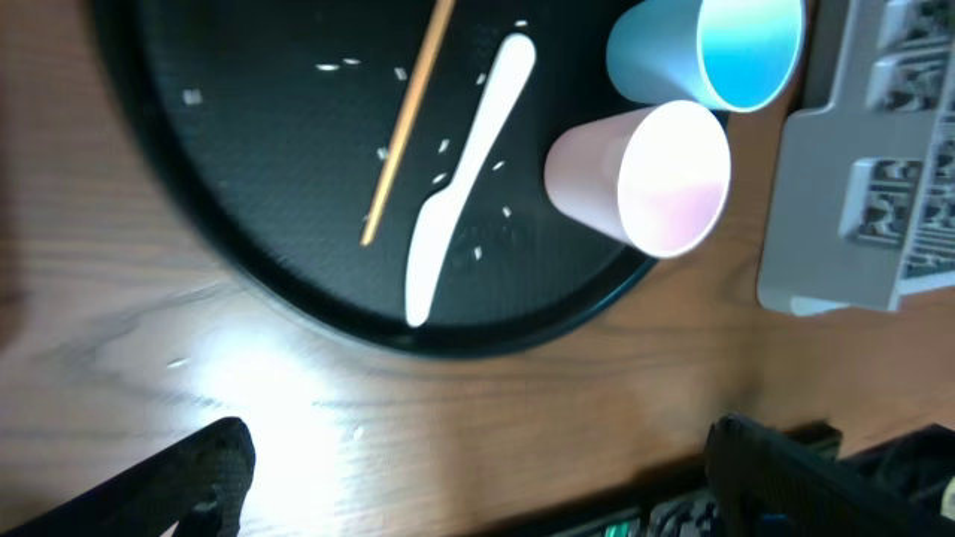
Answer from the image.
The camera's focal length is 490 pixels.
fingers to the round tray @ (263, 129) how far

19.8 cm

Based on the hand-eye camera, up or down to aim at the chopstick?

up

The chopstick, left of the hand or right of it?

left

Along the tool's pointing axis, how far past the tip is the chopstick?

20.4 cm

